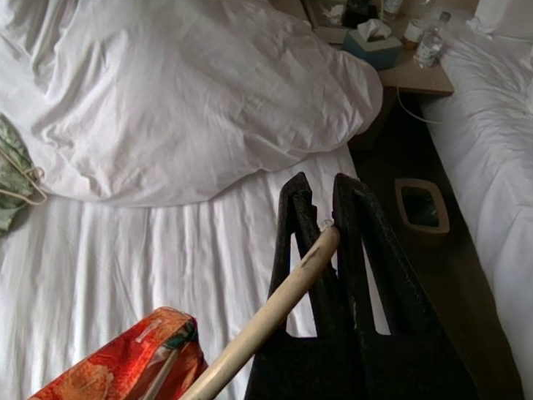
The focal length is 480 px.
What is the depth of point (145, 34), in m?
0.817
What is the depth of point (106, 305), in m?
0.801
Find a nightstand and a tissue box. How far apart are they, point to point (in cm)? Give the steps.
Nightstand: at (425, 81), depth: about 157.1 cm
Tissue box: at (379, 52), depth: about 147.9 cm
Difference across the image: about 18.0 cm
Depth difference = 157.1 - 147.9 = 9.2 cm
Straight-line distance = sqrt(difference across the image^2 + depth difference^2) = sqrt(18.0^2 + 9.2^2) = 20.2 cm
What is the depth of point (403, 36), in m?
1.668
